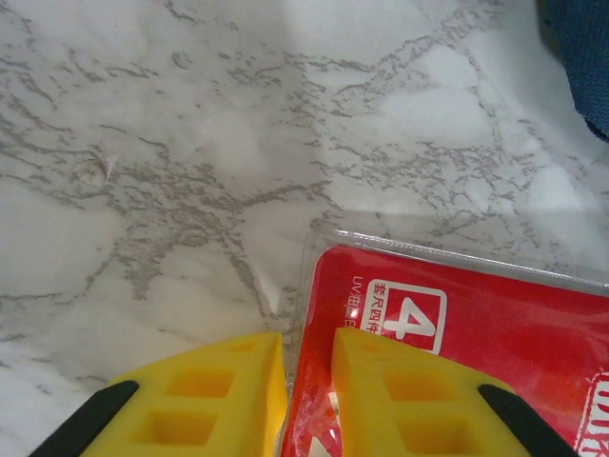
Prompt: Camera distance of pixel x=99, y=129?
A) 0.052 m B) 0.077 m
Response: B)

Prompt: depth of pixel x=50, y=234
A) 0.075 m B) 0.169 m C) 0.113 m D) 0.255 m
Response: A)

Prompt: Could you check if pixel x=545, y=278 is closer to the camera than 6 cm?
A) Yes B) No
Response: B)

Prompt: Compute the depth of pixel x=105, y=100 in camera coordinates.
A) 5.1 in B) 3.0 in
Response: B)

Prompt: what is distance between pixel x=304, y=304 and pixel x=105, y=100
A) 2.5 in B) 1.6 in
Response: A)

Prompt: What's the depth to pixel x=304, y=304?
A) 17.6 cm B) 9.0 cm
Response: B)

